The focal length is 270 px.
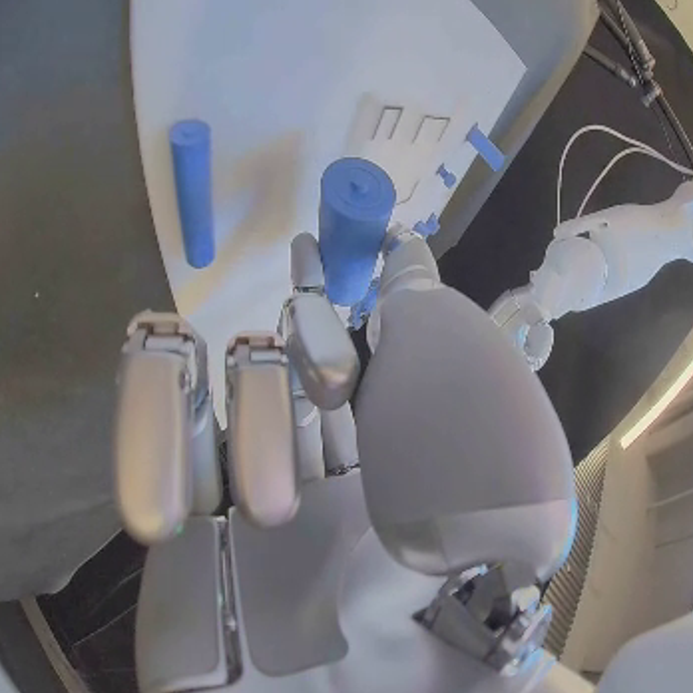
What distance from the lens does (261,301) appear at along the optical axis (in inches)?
7.59

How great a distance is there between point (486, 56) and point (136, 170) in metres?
0.248

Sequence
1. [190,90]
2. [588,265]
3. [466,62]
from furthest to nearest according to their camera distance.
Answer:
1. [588,265]
2. [466,62]
3. [190,90]

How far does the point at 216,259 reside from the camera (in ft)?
0.428

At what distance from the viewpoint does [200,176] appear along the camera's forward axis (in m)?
0.077

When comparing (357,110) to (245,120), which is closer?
(245,120)

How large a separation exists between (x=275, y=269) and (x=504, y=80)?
0.282 metres

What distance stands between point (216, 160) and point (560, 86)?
75.7cm

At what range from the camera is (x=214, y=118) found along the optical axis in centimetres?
7.7

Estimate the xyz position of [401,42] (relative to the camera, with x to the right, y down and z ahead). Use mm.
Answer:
(26, -125, 100)

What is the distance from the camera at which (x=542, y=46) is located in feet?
0.621

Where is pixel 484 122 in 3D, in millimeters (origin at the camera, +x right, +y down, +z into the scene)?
(157, -204, 237)

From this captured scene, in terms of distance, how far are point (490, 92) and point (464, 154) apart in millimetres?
72

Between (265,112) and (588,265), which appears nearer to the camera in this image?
(265,112)

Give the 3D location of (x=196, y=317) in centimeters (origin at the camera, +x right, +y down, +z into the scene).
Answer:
(-9.2, -1.2, 15.0)

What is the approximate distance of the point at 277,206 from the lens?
5.36 inches

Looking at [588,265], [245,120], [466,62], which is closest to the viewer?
[245,120]

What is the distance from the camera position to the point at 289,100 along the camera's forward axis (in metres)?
0.093

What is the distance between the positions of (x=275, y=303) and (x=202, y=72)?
0.504ft

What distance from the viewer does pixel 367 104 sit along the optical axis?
0.121 meters

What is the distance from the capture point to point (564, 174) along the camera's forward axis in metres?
0.479

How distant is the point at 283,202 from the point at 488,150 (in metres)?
0.209

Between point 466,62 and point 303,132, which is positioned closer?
point 303,132
